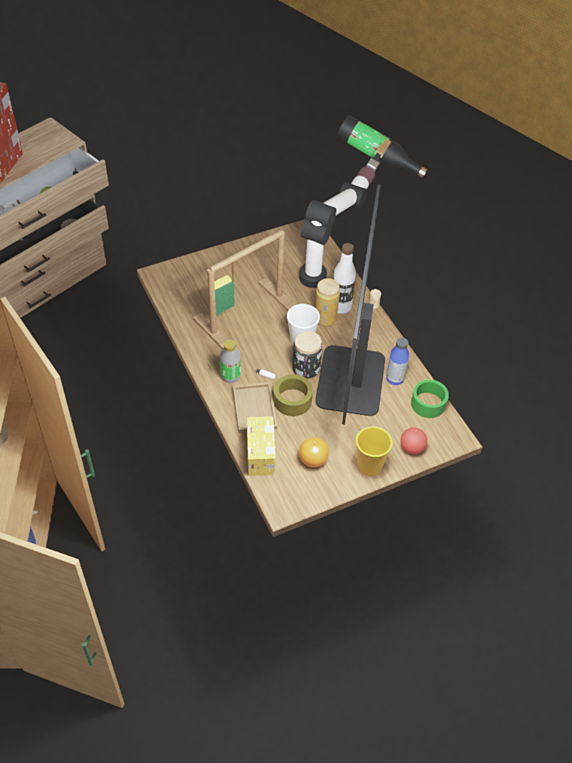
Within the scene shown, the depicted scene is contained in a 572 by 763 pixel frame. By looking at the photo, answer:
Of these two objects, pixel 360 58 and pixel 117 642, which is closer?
pixel 117 642

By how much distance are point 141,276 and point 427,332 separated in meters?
1.493

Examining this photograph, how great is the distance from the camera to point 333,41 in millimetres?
5102

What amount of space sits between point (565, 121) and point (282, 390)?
2.719 metres

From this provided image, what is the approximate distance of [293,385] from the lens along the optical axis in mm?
2428

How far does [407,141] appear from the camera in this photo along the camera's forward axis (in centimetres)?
456.1

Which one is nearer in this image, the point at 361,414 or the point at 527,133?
the point at 361,414

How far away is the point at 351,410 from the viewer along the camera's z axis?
239.1 centimetres

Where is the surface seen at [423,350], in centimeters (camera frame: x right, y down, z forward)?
(56.0, -12.6, 371.6)

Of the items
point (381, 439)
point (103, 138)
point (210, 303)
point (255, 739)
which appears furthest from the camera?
point (103, 138)

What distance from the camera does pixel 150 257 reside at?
4001mm

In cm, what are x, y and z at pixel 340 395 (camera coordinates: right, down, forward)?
(14.5, 3.7, 242.1)

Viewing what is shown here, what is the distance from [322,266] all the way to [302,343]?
15.22 inches

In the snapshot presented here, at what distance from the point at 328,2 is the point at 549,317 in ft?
7.808

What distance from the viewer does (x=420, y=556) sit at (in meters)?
3.140

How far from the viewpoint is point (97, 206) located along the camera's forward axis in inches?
144.32

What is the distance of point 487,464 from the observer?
3.382m
